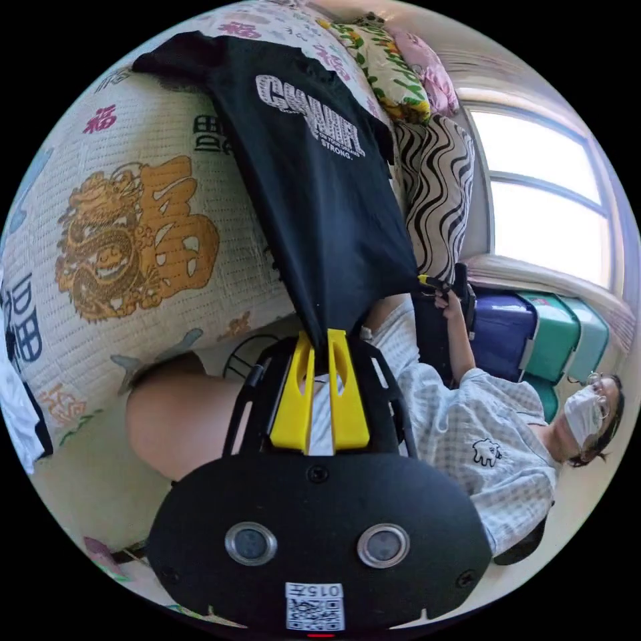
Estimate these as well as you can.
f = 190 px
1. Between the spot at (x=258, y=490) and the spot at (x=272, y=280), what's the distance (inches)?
Estimated: 12.8 in.
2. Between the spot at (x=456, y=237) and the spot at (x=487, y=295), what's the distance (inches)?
Estimated: 20.2 in.
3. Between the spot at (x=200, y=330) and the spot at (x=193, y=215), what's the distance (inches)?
Estimated: 6.6 in.
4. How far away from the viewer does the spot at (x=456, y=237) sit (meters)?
Maybe 0.892 m.
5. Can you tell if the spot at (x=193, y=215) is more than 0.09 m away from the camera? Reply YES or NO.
YES
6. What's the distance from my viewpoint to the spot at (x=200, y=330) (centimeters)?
Roughly 24.8 cm.
